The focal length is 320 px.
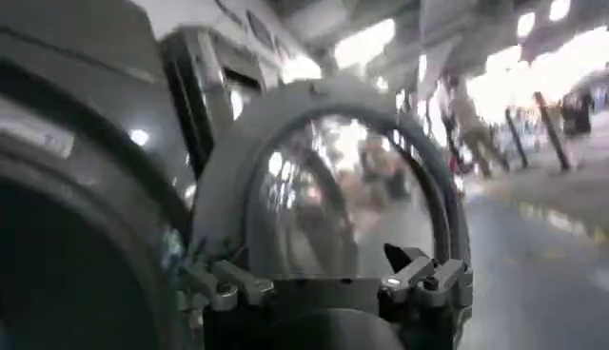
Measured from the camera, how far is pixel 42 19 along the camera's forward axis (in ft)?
1.12

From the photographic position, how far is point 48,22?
1.136ft

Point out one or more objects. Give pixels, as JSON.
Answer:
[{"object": "open door", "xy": [343, 191]}]

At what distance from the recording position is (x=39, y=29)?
1.096ft
